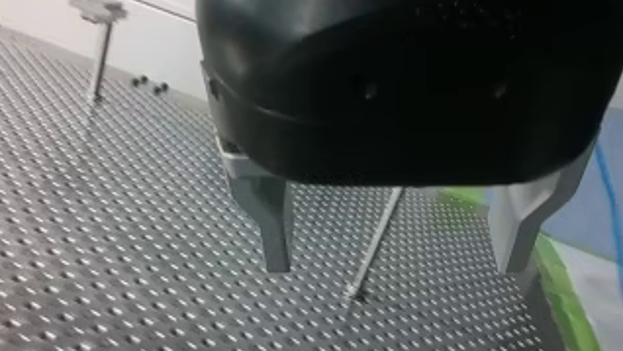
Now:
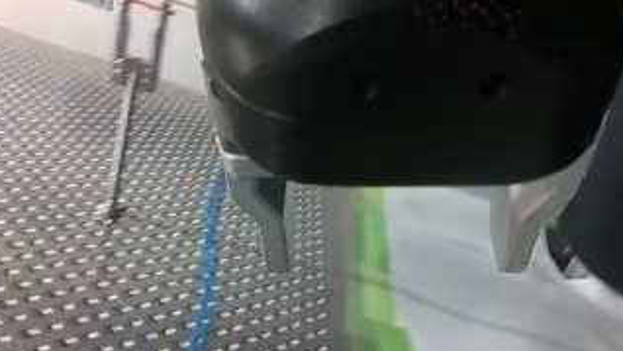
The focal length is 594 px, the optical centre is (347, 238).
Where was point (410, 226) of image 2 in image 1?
[603, 311]
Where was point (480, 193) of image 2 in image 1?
out of view
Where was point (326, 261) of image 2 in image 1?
out of view
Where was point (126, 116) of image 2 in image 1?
[389, 208]
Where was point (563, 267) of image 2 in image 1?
out of view
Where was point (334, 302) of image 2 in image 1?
out of view
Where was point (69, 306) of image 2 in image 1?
out of view
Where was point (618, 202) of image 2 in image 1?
out of view
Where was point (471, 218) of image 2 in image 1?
out of view
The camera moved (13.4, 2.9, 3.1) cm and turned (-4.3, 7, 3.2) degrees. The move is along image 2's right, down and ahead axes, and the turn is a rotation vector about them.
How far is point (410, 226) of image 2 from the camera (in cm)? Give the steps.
Match in image 1: (603, 311)
Lens distortion: small
With the camera's turn undone = (603, 311) rotated by (4.3, -7, -3.2) degrees = (522, 252)
Disparity in x = 522 - 410 = 112 px
Pixels from centre = 522 - 347 = 175 px
Depth = (focal length * move right - pixels from centre * move ahead) / disparity = (594 * 13.4 - 175 * 3.1) / 112 = (7959.6 - 542.5) / 112 = 7417.1 / 112 = 66.2 cm
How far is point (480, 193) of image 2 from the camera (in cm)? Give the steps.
Match in image 1: out of view, so can't triangulate
Estimated depth: about 88.1 cm
